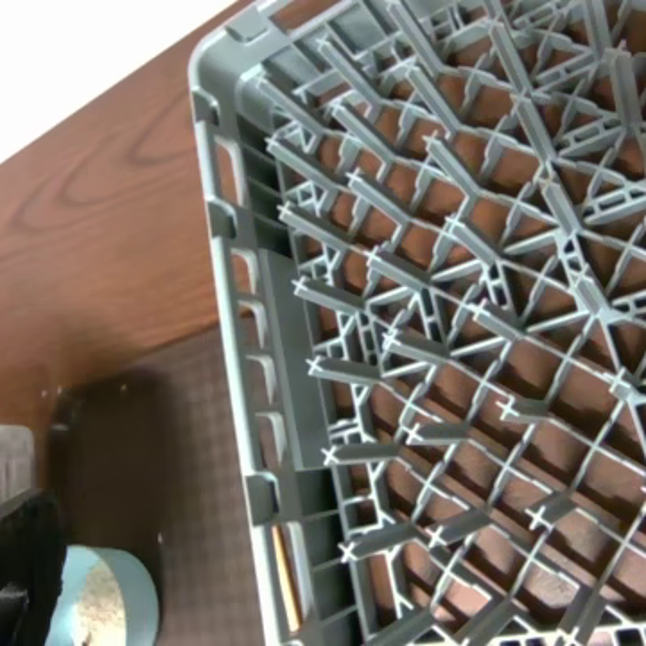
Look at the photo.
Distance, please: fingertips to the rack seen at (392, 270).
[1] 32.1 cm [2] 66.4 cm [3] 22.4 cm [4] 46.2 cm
1
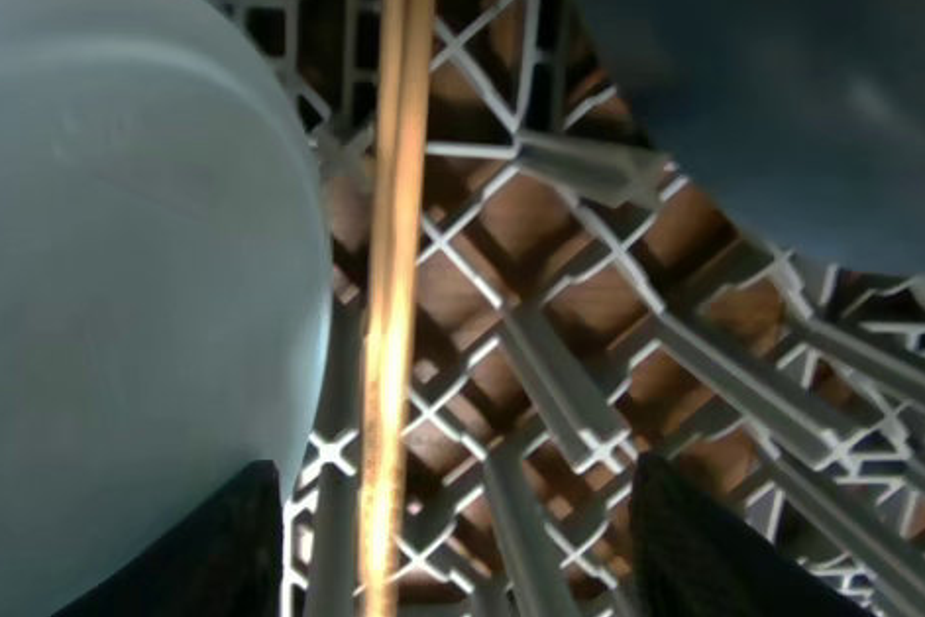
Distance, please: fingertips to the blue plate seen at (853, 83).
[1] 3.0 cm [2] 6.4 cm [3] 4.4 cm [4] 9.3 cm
4
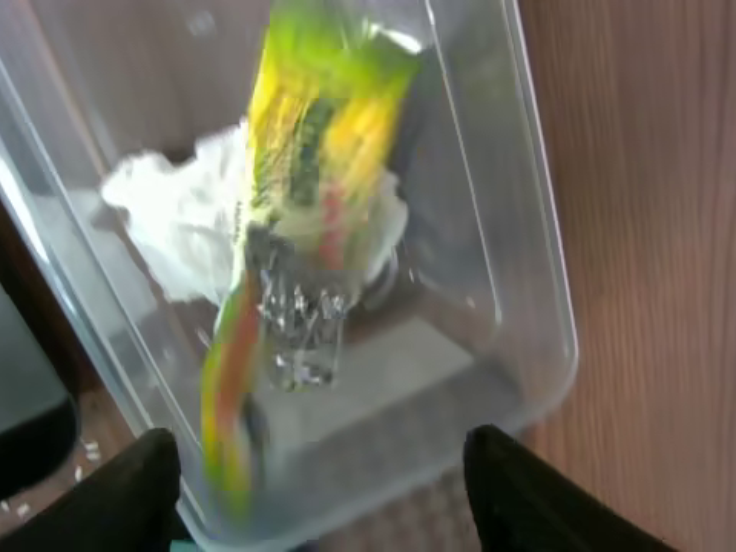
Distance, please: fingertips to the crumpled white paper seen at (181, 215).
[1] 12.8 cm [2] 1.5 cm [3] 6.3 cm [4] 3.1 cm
1
